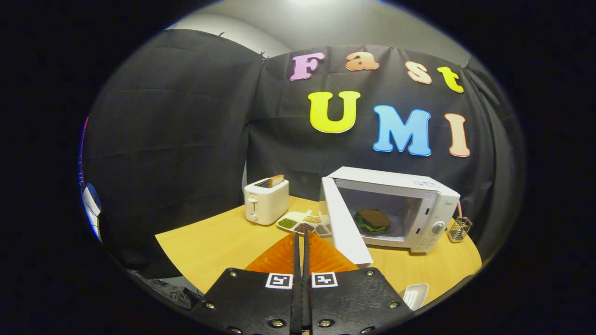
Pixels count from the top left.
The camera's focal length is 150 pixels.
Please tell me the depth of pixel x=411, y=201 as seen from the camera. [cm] Approximately 39.1 cm.
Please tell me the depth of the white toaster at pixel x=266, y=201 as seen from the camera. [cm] Approximately 48.1 cm.
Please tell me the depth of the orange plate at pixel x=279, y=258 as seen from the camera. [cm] Approximately 9.2 cm.
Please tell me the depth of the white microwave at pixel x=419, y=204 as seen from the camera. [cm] Approximately 31.8 cm.
